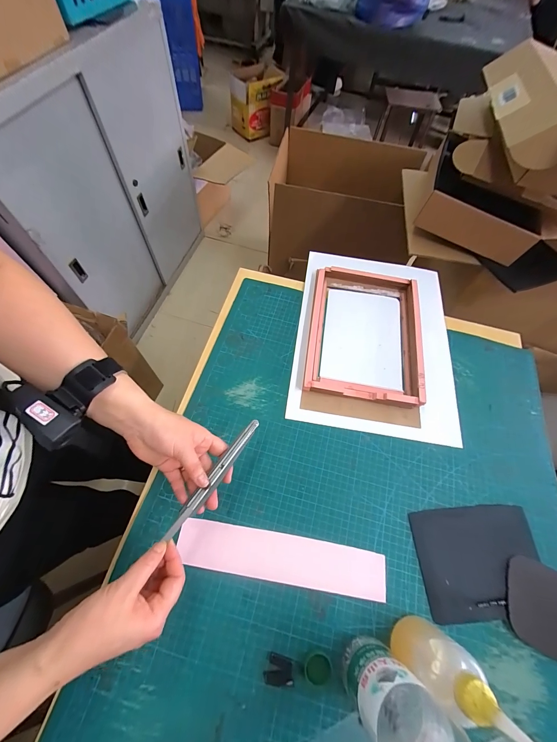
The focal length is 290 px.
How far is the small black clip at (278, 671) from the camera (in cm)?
33.3
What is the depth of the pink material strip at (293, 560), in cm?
38.2
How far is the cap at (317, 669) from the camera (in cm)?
33.2
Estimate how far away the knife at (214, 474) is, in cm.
35.8
